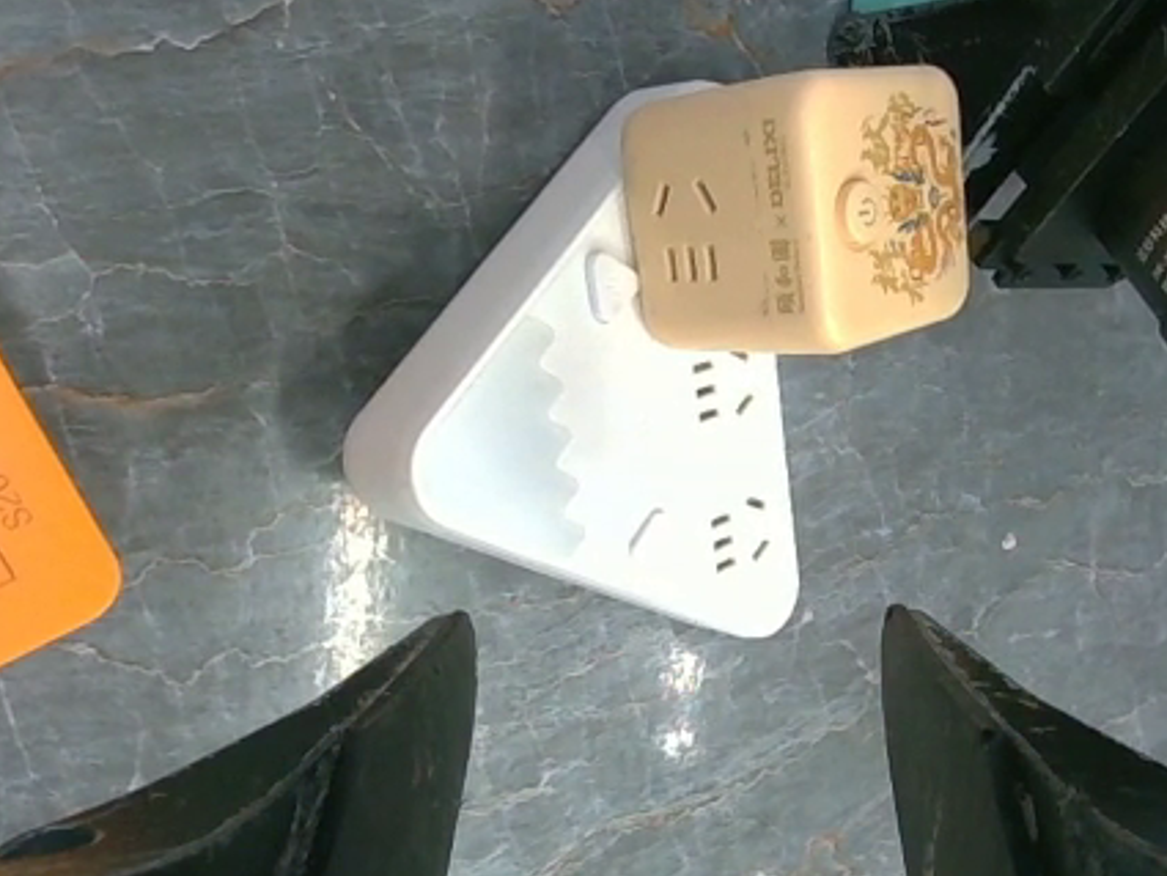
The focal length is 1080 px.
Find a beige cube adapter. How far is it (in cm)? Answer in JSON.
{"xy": [797, 210], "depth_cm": 21.5}
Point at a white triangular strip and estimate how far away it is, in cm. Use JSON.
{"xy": [591, 429], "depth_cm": 25.4}
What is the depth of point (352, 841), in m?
0.10
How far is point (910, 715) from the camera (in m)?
0.13
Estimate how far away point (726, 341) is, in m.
0.24
